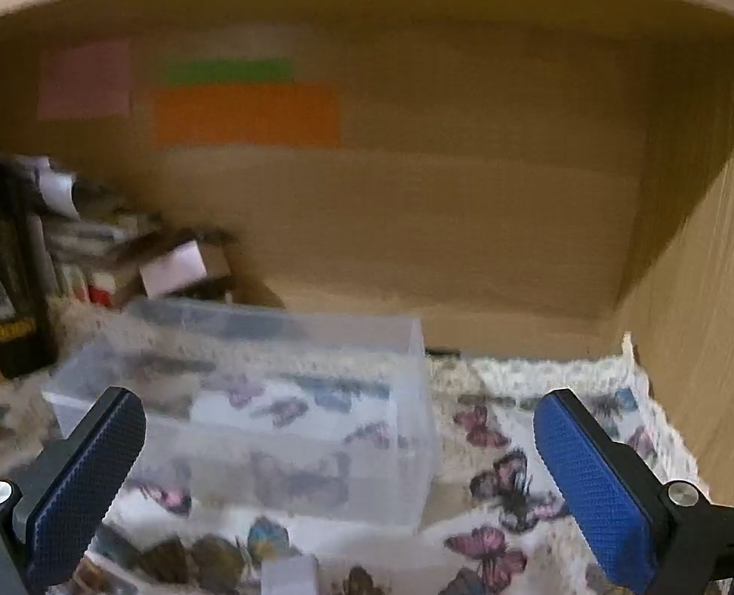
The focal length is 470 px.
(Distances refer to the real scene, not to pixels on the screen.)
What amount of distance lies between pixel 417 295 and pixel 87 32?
0.46 meters

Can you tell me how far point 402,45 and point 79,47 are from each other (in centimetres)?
36.9

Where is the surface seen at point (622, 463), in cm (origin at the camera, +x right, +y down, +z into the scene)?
(5.0, 3.3, 7.8)

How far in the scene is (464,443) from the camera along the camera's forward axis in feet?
1.18

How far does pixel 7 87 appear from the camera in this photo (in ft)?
1.40

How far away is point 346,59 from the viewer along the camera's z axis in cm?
40.1

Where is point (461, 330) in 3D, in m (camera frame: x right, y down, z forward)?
(0.103, 0.037, 0.506)

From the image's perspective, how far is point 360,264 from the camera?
0.49 metres

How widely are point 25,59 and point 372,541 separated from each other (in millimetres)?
638

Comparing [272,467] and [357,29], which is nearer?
[272,467]

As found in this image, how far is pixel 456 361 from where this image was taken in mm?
444

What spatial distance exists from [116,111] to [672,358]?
61.0 centimetres

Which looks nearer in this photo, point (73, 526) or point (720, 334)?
point (73, 526)

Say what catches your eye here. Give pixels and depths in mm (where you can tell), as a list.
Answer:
- clear plastic box (267,407)
- white cube (291,584): 198 mm

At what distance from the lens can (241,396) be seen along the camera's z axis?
15.55 inches

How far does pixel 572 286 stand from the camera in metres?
0.47

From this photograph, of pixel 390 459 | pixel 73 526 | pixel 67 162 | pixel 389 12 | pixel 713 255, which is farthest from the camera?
pixel 67 162

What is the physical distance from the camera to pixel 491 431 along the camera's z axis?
14.68 inches
